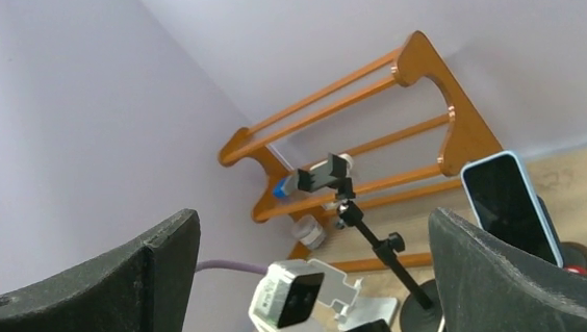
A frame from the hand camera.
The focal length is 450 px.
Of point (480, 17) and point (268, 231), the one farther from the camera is point (268, 231).
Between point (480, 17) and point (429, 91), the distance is 144 mm.
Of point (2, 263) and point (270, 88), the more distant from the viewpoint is point (270, 88).
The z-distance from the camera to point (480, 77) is 701 mm.
